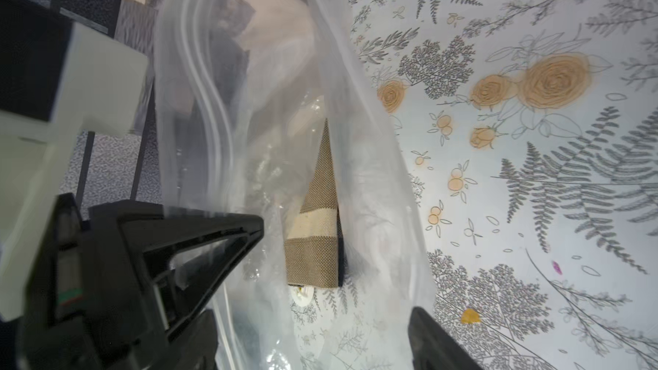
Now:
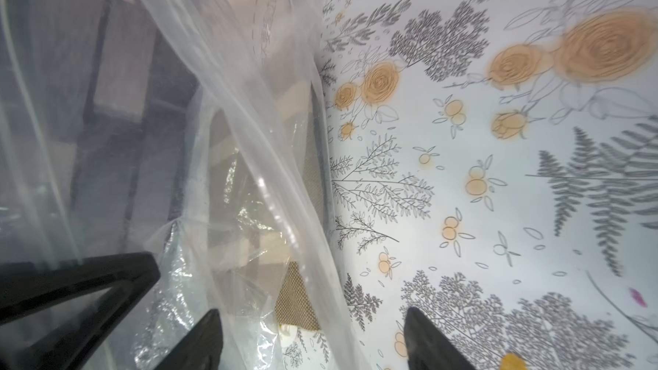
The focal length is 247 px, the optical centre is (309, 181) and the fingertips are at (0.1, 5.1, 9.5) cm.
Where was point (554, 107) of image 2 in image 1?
[515, 126]
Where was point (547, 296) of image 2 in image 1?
[498, 266]
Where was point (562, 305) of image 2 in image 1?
[507, 273]
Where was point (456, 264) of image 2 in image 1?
[436, 243]
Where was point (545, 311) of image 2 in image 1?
[495, 278]
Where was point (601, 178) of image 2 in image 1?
[541, 181]
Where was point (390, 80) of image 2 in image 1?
[397, 95]
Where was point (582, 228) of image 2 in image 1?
[526, 217]
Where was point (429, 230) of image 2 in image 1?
[419, 217]
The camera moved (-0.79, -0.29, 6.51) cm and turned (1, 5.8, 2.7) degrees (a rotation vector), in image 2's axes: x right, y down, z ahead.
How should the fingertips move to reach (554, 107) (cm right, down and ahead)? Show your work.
In image 1: (515, 126)
Lens distortion: small
Without the rotation = (515, 126) rotated by (-1, -5.8, -2.7) degrees = (473, 126)
Parallax in x = 473 - 554 = -81 px
Pixels from centre = 473 - 309 = 164 px
Depth = (focal length * move right - pixels from centre * move ahead) / parallax = (247 * (-0.79) - 164 * 6.51) / (-81) = (-195.13 - 1067.64) / (-81) = -1262.77 / (-81) = 15.6 cm
Right of the camera: about 15.5 cm
Down from the camera: about -4.3 cm
From the fingertips = (right, down, depth) - fingertips = (15.5, -4.3, 15.6) - (0.1, 5.1, 9.5) = (15.4, -9.4, 6.1) cm
Between the fingers? no
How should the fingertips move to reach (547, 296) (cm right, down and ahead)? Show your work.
In image 1: (498, 266)
Lens distortion: small
Without the rotation = (498, 266) rotated by (-1, -5.8, -2.7) degrees = (466, 257)
Parallax in x = 466 - 547 = -81 px
Pixels from centre = 466 - 309 = 157 px
Depth = (focal length * move right - pixels from centre * move ahead) / parallax = (247 * (-0.79) - 157 * 6.51) / (-81) = (-195.13 - 1022.07) / (-81) = -1217.2 / (-81) = 15.0 cm
Right of the camera: about 14.5 cm
Down from the camera: about 6.6 cm
From the fingertips = (right, down, depth) - fingertips = (14.5, 6.6, 15.0) - (0.1, 5.1, 9.5) = (14.4, 1.5, 5.5) cm
Between the fingers? no
